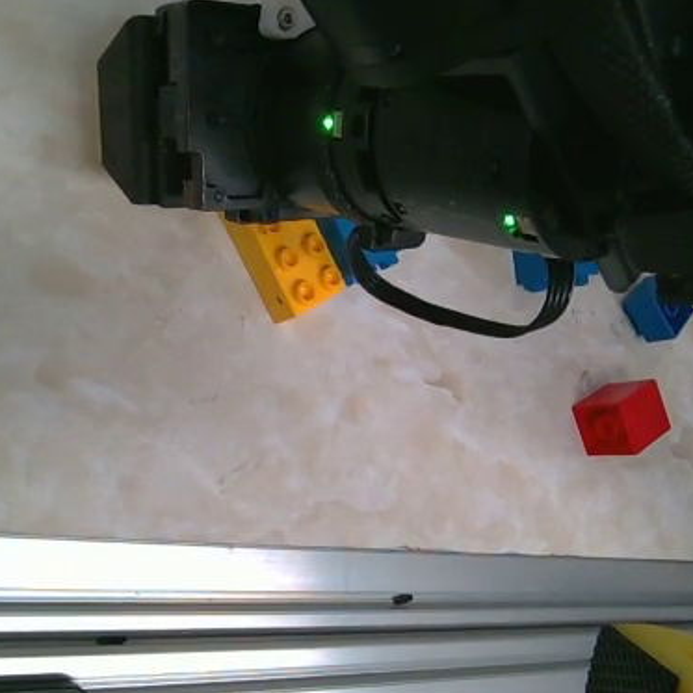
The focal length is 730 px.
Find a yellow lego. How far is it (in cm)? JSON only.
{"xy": [288, 257], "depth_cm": 31.6}
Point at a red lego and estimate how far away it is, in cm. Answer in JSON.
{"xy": [623, 418], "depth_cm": 40.1}
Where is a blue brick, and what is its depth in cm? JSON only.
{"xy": [660, 322], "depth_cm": 44.4}
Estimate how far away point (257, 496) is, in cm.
32.0
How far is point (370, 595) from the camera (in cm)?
34.6
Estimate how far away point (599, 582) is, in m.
0.427
